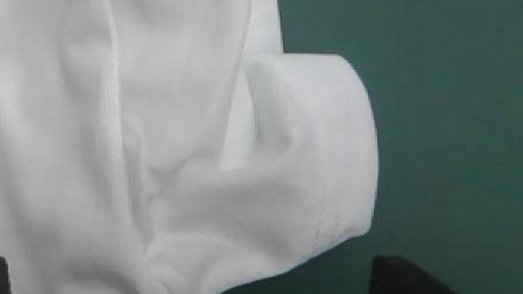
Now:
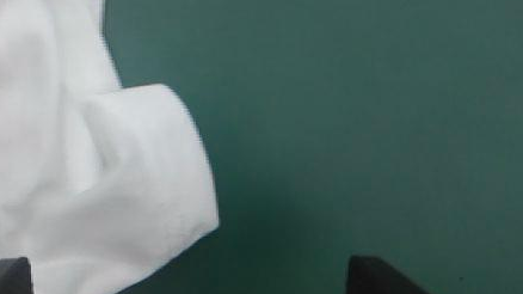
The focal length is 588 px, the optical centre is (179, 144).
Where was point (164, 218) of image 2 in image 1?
[319, 213]
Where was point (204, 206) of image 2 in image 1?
[363, 208]
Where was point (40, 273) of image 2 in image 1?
[168, 245]
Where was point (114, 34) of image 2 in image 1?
out of view
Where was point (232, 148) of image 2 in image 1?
[394, 140]
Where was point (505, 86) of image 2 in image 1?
out of view
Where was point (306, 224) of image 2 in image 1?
[458, 242]
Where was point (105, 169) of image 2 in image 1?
[267, 146]
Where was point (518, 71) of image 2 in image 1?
out of view
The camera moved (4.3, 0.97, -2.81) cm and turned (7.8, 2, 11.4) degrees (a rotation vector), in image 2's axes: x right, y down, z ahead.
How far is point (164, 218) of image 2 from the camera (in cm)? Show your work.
In image 1: (319, 213)
Lens distortion: small
Without the rotation = (319, 213) rotated by (-7.8, -2, -11.4) degrees = (319, 267)
Disparity in x = 319 - 164 = 155 px
Pixels from centre = 319 - 179 = 140 px
Depth = (focal length * move right - pixels from centre * move ahead) / disparity = (588 * 4.3 - 140 * (-2.81)) / 155 = (2528.4 - (-393.4)) / 155 = 2921.8 / 155 = 18.9 cm
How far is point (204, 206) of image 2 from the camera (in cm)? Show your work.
In image 1: (363, 208)
Lens distortion: small
Without the rotation = (363, 208) rotated by (-7.8, -2, -11.4) degrees = (361, 253)
Disparity in x = 361 - 204 = 157 px
Pixels from centre = 361 - 179 = 182 px
Depth = (focal length * move right - pixels from centre * move ahead) / disparity = (588 * 4.3 - 182 * (-2.81)) / 157 = (2528.4 - (-511.42)) / 157 = 3039.82 / 157 = 19.4 cm
